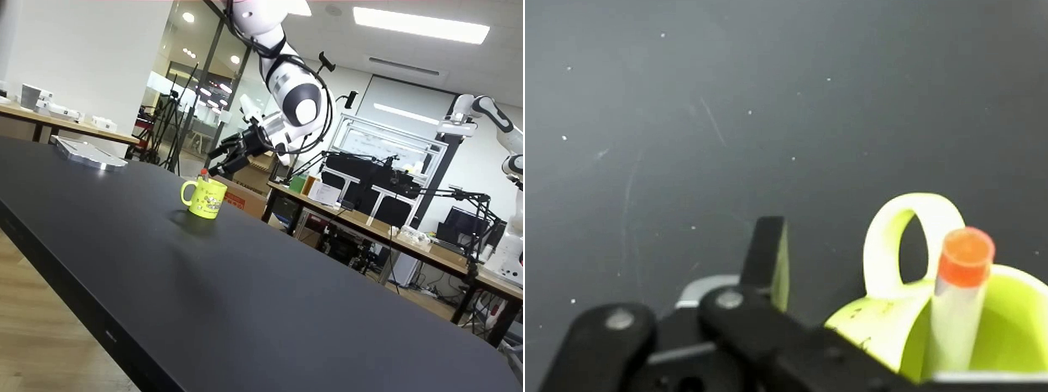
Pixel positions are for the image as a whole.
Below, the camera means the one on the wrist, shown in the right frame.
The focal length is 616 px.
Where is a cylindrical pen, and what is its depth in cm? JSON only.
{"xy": [963, 298], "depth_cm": 19.2}
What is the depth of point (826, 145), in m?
0.321
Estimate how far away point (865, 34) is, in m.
0.351
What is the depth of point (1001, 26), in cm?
39.1
